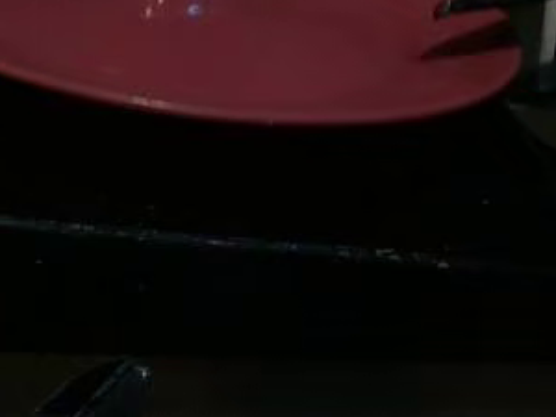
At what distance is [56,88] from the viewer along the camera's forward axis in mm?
165

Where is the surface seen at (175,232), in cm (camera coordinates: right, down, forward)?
(-2.4, 0.6, 17.9)

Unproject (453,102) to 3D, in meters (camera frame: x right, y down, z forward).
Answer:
(0.049, -0.030, 0.211)

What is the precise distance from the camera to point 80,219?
0.17 m

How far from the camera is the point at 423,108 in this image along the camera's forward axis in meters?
0.20

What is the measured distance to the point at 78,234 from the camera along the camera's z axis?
0.554 ft

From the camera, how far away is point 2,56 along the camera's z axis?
15.6cm

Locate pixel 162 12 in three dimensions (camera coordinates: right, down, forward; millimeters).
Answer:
(-40, -69, 272)

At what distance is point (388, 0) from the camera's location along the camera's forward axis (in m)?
0.30

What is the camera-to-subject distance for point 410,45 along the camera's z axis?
27.8 centimetres

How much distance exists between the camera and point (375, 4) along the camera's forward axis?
305 mm

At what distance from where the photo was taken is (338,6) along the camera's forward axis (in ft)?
0.99
